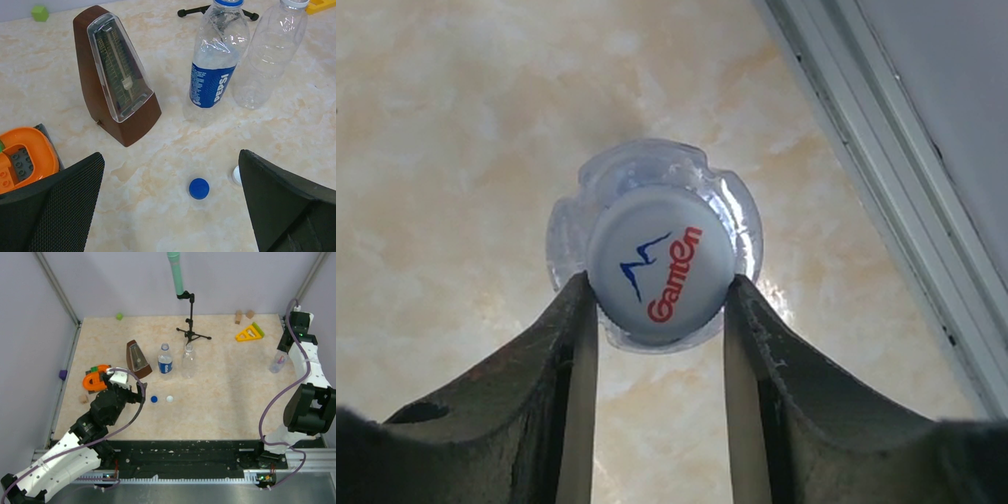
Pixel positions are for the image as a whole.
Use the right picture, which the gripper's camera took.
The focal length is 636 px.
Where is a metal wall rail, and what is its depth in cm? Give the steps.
Pixel: (852, 90)
Edge pixels: (843, 145), (912, 107)
Span in pixels = √((912 − 843)² + (145 − 107)²) = 79 px
Physical span ≈ 4.3 cm
Distance = focal length × physical span ÷ span in pixels = 636 × 4.3 ÷ 79 = 34.6 cm
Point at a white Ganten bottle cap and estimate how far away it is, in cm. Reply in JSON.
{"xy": [663, 263], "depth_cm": 13.6}
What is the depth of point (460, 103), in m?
0.302
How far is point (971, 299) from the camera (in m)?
0.347
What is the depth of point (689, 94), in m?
0.315
